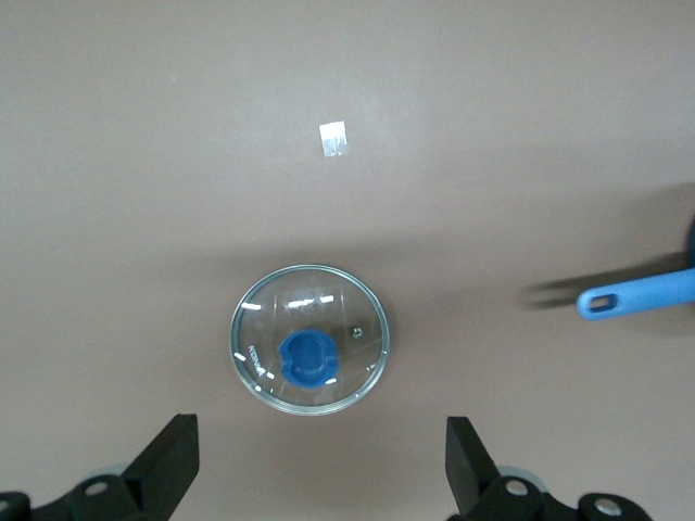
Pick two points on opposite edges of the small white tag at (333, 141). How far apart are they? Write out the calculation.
Actual size ≈ 3.1 cm
Opposite edges: (331, 123), (336, 155)
Apparent size = √((336 − 331)² + (155 − 123)²) = 32 px
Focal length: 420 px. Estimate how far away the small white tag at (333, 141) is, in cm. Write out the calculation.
Depth = focal length × actual size ÷ apparent size = 420 × 3.1 ÷ 32 = 40.7 cm
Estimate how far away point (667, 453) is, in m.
0.503
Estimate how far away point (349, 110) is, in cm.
41.0
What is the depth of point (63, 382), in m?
0.451
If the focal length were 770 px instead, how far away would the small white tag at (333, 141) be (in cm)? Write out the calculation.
Depth = focal length × actual size ÷ apparent size = 770 × 3.1 ÷ 32 = 74.6 cm
